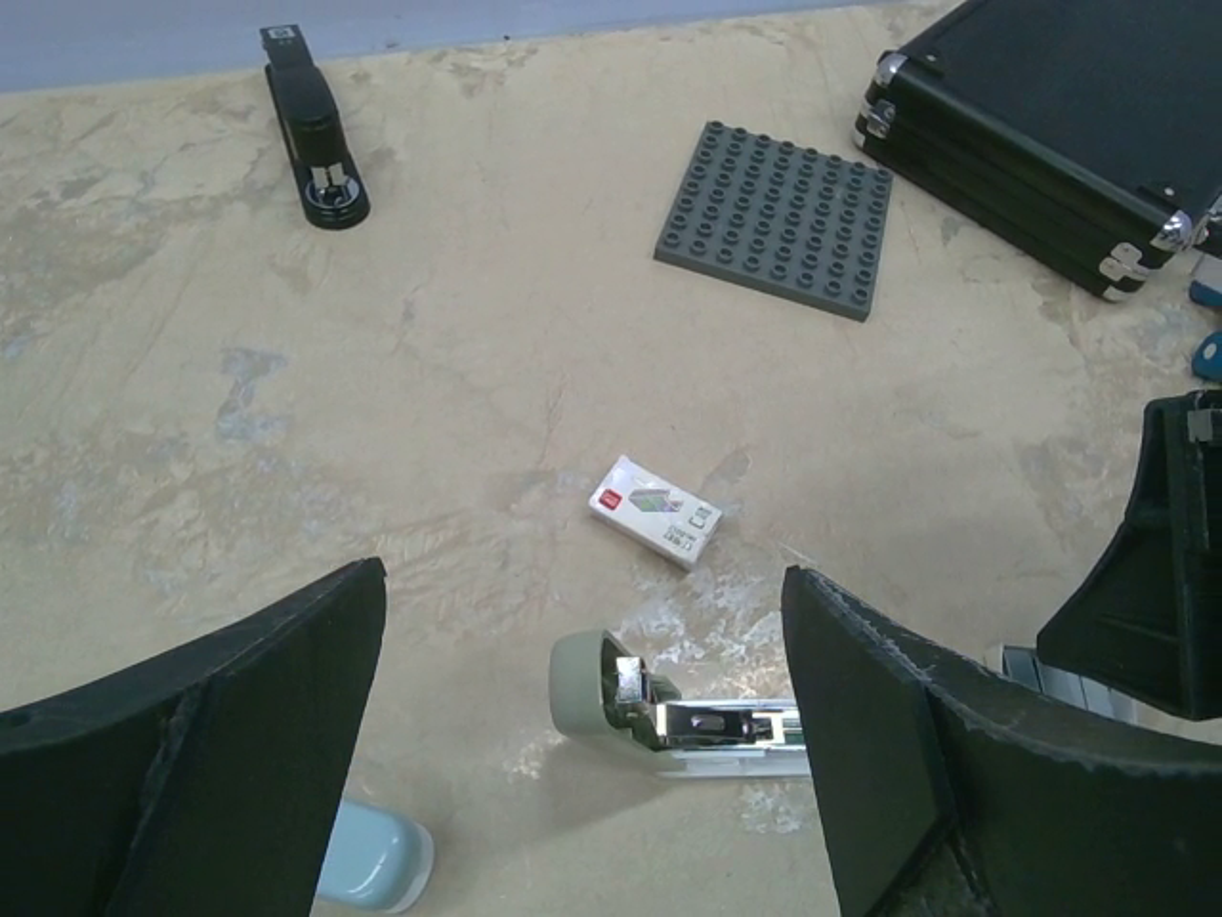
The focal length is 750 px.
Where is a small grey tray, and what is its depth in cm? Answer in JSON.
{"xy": [774, 218], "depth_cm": 44.9}
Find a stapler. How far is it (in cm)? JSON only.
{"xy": [333, 191], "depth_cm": 41.6}
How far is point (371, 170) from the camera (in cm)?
44.7
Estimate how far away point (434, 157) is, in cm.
45.9
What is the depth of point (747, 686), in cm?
31.4
